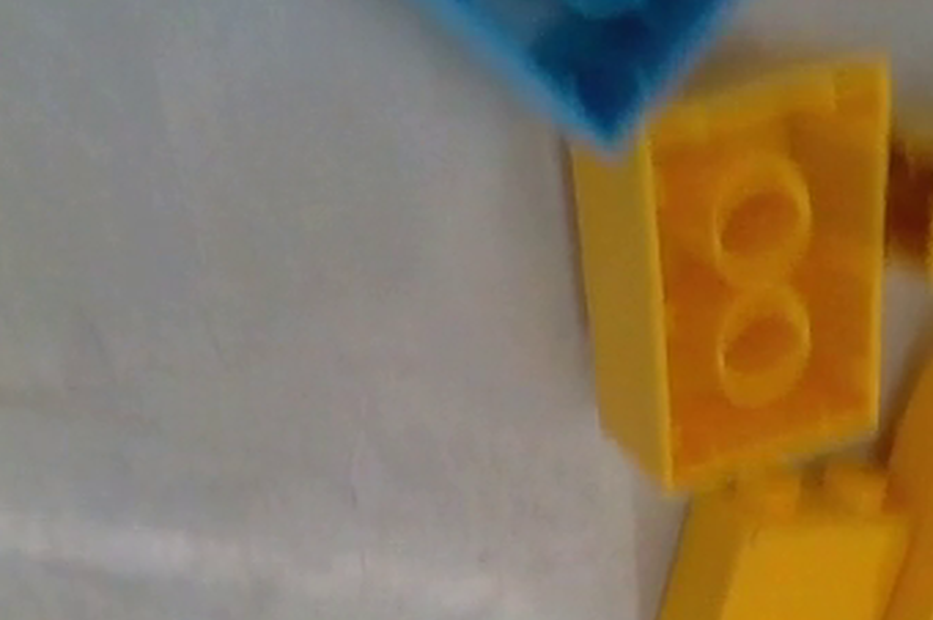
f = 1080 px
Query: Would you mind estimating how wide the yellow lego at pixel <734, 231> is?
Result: Roughly 36 mm
